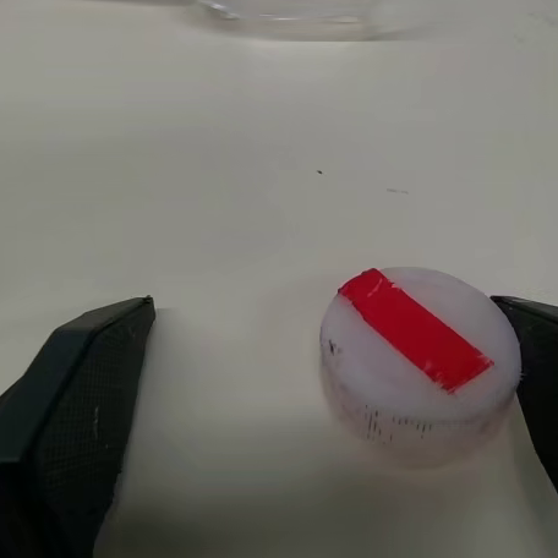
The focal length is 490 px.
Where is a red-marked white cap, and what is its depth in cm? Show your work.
Position in the image: (421, 354)
Opposite edges: (327, 312), (505, 412)
Size in the image = sqrt((505 - 327)^2 + (412 - 312)^2) = 204 px
True size ≈ 3.3 cm
Depth = focal length * true size / size in the image = 490 * 3.3 / 204 = 7.9 cm
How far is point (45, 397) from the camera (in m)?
0.06
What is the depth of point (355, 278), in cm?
8.8
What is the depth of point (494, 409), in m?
0.08
